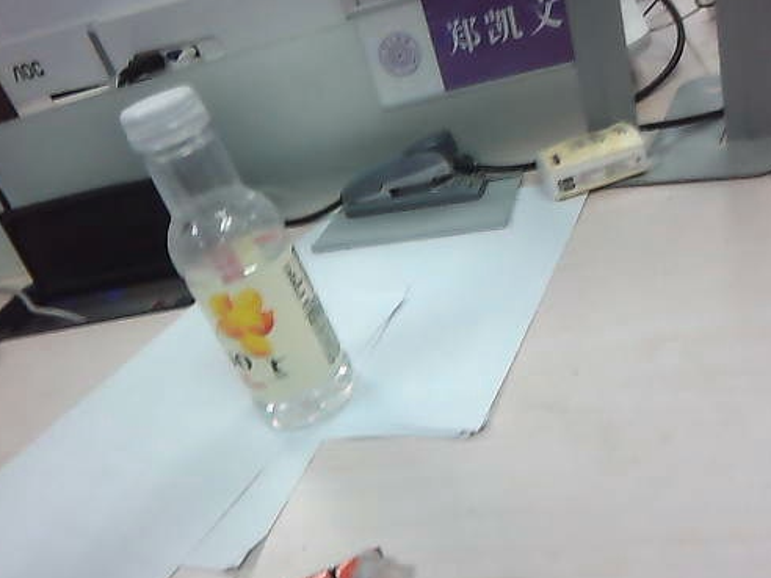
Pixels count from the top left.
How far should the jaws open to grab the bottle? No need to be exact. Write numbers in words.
two inches

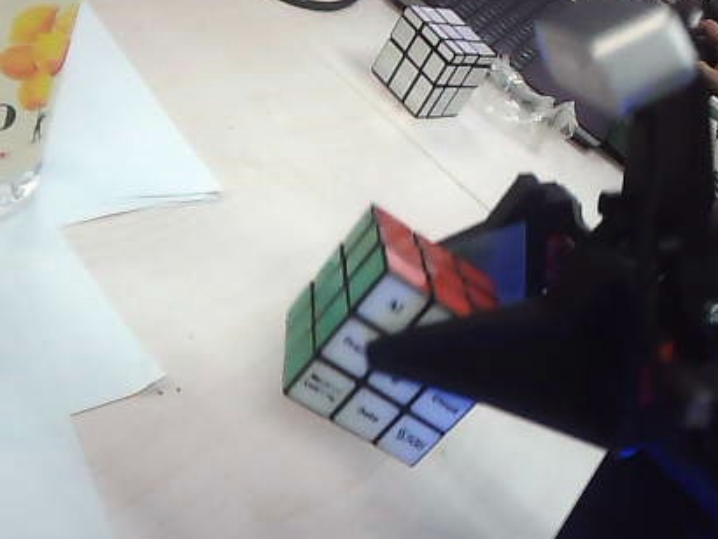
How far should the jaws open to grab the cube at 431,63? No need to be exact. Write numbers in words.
three inches

